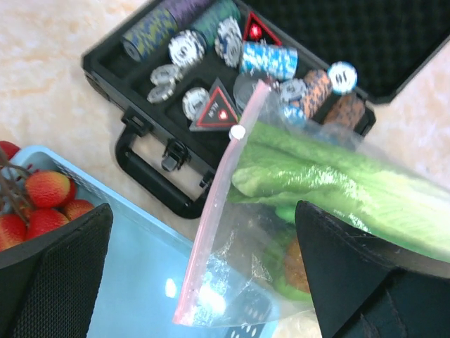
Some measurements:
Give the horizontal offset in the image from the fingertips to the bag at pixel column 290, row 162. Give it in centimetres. 7.9 centimetres right.
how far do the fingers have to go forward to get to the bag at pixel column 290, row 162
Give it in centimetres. Around 10.4 centimetres.
